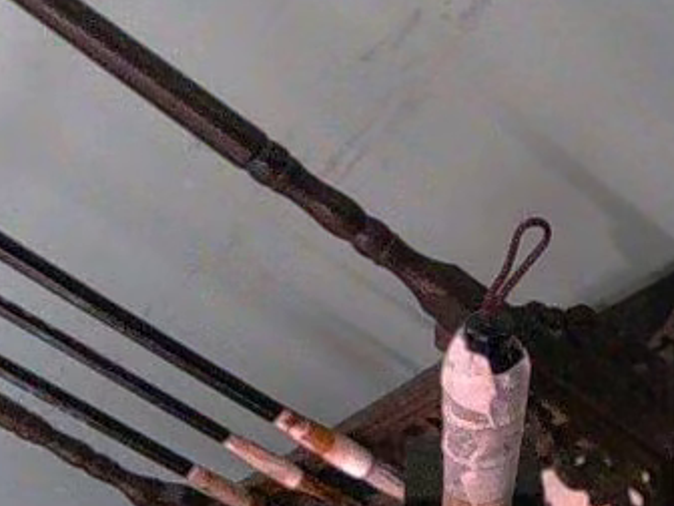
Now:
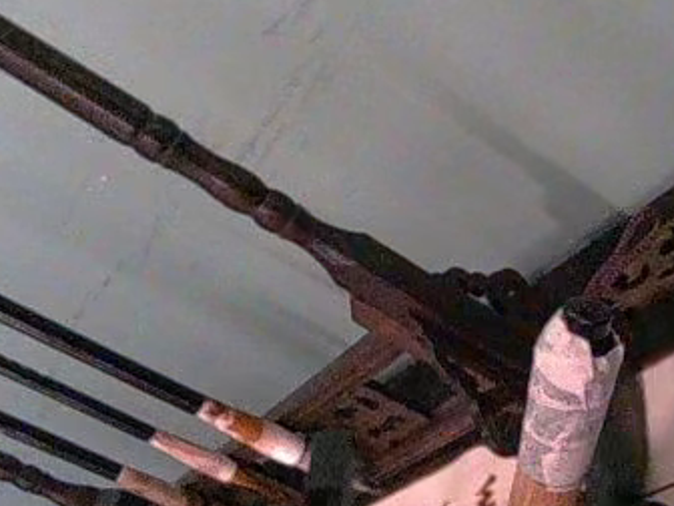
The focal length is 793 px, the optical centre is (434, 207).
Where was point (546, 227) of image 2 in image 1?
[614, 262]
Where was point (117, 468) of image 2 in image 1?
[188, 465]
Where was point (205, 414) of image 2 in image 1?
[282, 423]
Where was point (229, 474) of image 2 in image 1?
[295, 481]
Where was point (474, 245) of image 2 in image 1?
[541, 274]
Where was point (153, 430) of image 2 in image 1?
[228, 433]
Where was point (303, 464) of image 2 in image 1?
[371, 478]
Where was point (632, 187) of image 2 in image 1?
out of view
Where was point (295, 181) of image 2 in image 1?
[373, 200]
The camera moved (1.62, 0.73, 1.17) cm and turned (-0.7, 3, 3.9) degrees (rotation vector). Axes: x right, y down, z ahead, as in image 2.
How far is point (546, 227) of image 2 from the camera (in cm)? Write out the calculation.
In image 1: (614, 262)
Lens distortion: small
With the camera's turn undone = (614, 262) rotated by (0.7, -3, -3.9) degrees = (574, 241)
Shift in x = 574 - 546 = 28 px
Pixels from centre = 574 - 434 = 140 px
Depth = (focal length * move right - pixels from centre * move ahead) / shift = (793 * 1.62 - 140 * 1.17) / 28 = (1284.66 - 163.8) / 28 = 1120.86 / 28 = 40.0 cm
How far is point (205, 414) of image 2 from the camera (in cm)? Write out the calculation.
In image 1: (282, 423)
Lens distortion: small
With the camera's turn undone = (282, 423) rotated by (0.7, -3, -3.9) degrees = (254, 426)
Shift in x = 254 - 205 = 49 px
Pixels from centre = 254 - 434 = -180 px
Depth = (focal length * move right - pixels from centre * move ahead) / shift = (793 * 1.62 - (-180) * 1.17) / 49 = (1284.66 - (-210.6)) / 49 = 1495.26 / 49 = 30.5 cm
